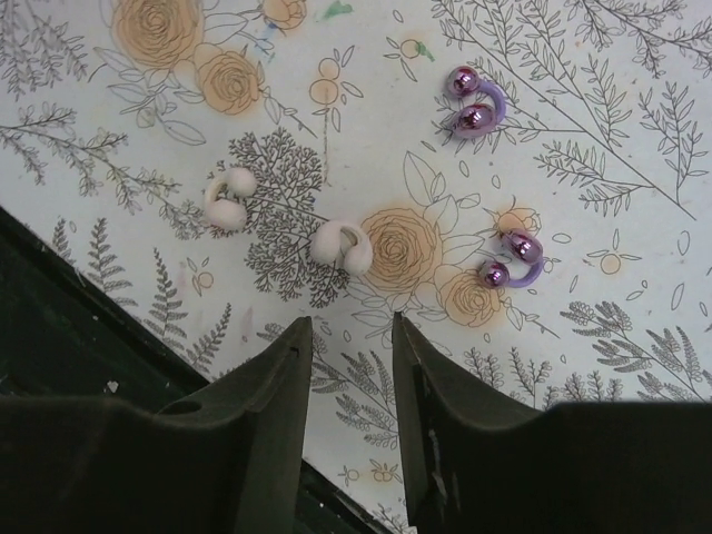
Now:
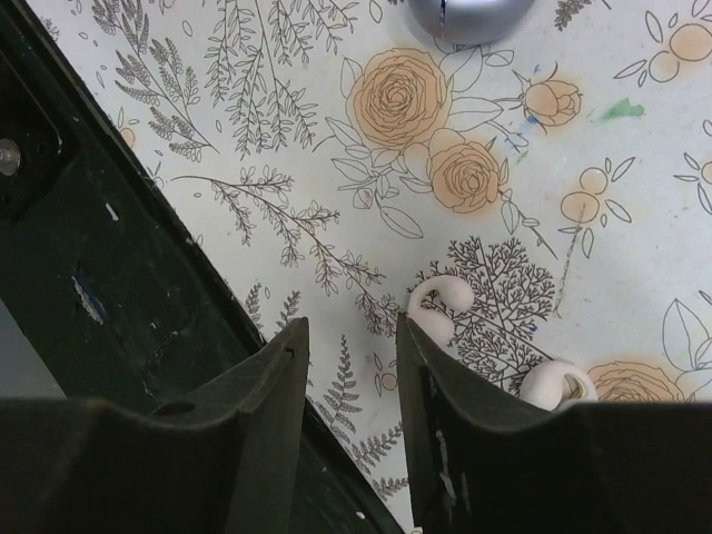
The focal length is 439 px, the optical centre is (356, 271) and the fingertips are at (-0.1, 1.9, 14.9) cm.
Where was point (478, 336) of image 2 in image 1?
[270, 218]
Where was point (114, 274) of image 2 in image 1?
out of view
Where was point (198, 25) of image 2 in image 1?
out of view
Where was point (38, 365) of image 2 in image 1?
out of view
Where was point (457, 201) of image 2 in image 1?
[228, 105]
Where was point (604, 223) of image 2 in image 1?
[344, 101]
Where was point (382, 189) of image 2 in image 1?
[161, 106]
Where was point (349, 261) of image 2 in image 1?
[146, 178]
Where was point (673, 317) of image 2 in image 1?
[409, 165]
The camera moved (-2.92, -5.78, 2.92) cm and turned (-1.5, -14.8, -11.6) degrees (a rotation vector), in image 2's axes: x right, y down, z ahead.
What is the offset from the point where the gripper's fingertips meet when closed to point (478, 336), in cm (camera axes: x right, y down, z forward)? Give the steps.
In image 1: (270, 218)
Lens distortion: small
Without the rotation = (270, 218) rotated by (1.5, 14.8, 11.6) degrees = (397, 202)
Parallax in y = 202 − 336 = -134 px
Pixels from centre = 202 − 271 = -69 px
Depth = (focal length × move down − pixels from centre × move ahead) ÷ parallax = (439 × (-5.78) − (-69) × 2.92) ÷ (-134) = (-2537.42 − (-201.48)) ÷ (-134) = -2335.94 ÷ (-134) = 17.4 cm
Right of the camera = (x − centre x) × depth ÷ focal length = (478 − 356) × 17.4 ÷ 439 = 4.8 cm
Down from the camera = (y − centre y) × depth ÷ focal length = (336 − 271) × 17.4 ÷ 439 = 2.6 cm
From the fingertips = (right, down, depth) − fingertips = (4.8, 2.6, 17.4) − (-0.1, 1.9, 14.9) = (4.9, 0.7, 2.5) cm
Would closing now pinch that exact spot? no
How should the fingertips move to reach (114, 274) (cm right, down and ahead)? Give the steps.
In image 1: out of view, so can't triangulate
Depth ≈ 23.3 cm
Right of the camera ≈ -13.0 cm
Down from the camera ≈ 0.1 cm
From the fingertips = (right, down, depth) − fingertips = (-13.0, 0.1, 23.3) − (-0.1, 1.9, 14.9) = (-12.9, -1.8, 8.4) cm
Would closing now pinch that exact spot? no
